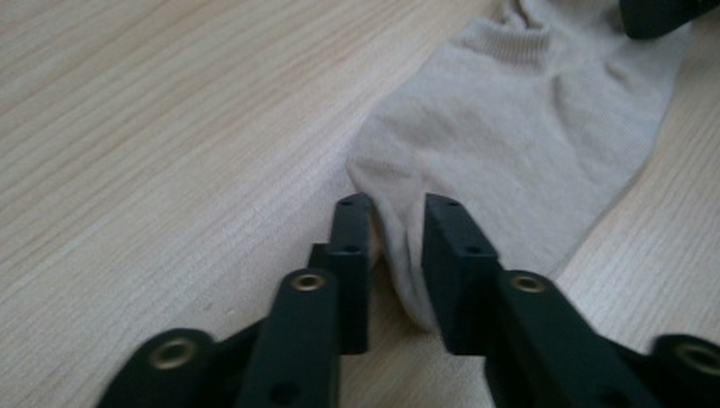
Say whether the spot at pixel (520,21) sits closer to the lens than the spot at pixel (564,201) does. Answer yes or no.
No
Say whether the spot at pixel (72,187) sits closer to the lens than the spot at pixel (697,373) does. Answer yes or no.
No
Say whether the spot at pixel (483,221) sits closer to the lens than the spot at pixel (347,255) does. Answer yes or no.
No
